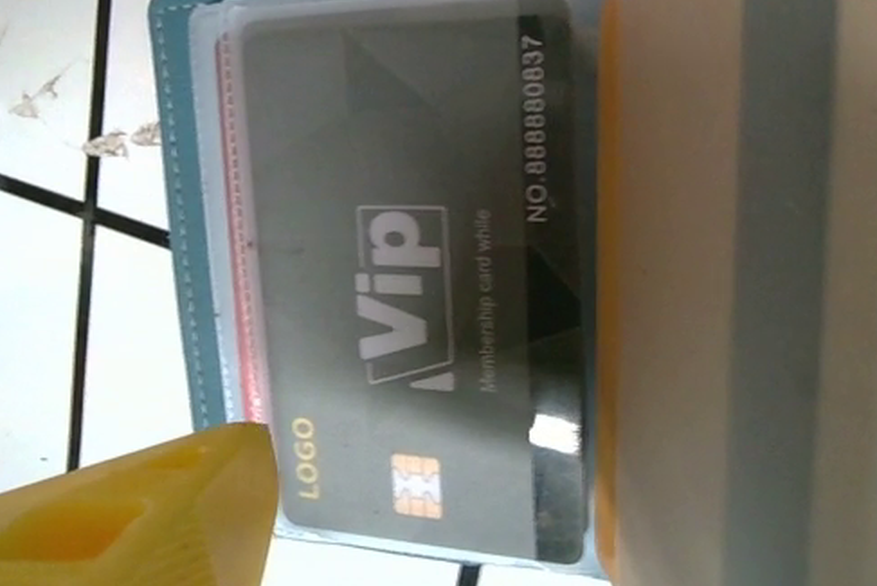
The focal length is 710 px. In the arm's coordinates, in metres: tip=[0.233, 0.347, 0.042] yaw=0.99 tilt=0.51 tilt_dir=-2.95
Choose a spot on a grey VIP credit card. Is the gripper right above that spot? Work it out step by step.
Grey VIP credit card: at (416, 294)
Spot straight below the gripper: (535, 405)
Offset right in the image ≈ -0.019 m
Offset up in the image ≈ 0.016 m
Image right, in the arm's axes = (cos(yaw), sin(yaw)) = (cos(0.99), sin(0.99)) = (0.549, 0.836)
Image up, in the arm's axes = (-sin(yaw), cos(yaw)) = (-0.836, 0.549)
Move = offset right × image right + offset up × image up = -0.019 × (0.549, 0.836) + 0.016 × (-0.836, 0.549) = (-0.024, -0.007) m
New position = tip + move = (0.233, 0.347) + (-0.024, -0.007) = (0.209, 0.340) m
Length of the move = √((-0.024)² + (-0.007)²) = 0.025 m
Lined up (within 0.02 m)? 0.025 ≥ 0.02, so no
